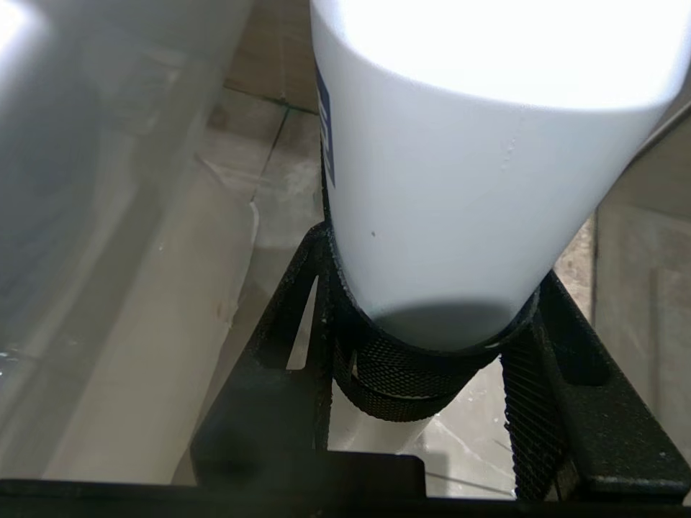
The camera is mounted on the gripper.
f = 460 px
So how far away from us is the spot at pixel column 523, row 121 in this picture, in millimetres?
46 mm.
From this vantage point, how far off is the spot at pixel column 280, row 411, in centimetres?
7.3 cm.
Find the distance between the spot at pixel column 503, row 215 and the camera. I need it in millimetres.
57 mm.
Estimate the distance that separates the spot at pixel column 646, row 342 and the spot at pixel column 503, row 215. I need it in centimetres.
50.9 cm.
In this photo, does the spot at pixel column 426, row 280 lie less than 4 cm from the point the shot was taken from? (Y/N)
N.
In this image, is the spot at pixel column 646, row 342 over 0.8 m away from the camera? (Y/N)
N.
